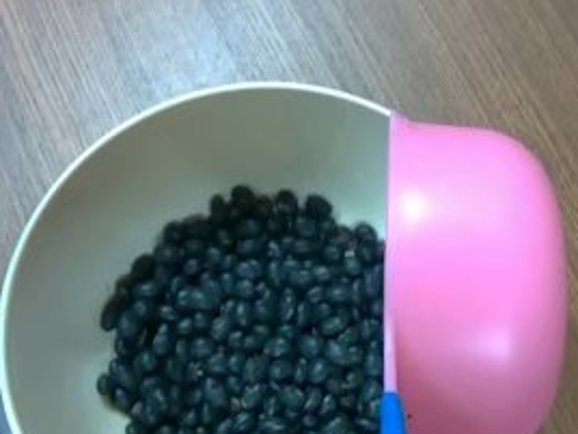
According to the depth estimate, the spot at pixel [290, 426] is 0.258 meters from the camera.
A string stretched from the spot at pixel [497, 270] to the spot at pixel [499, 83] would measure 0.275 meters.
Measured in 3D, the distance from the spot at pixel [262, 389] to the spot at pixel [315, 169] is 0.089 meters.
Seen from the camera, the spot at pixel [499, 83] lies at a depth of 0.373 meters.
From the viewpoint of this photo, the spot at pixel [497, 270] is 0.123 meters away.
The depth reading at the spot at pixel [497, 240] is 0.124 meters.
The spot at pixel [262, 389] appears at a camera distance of 0.261 meters.
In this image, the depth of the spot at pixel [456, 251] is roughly 0.124 meters.
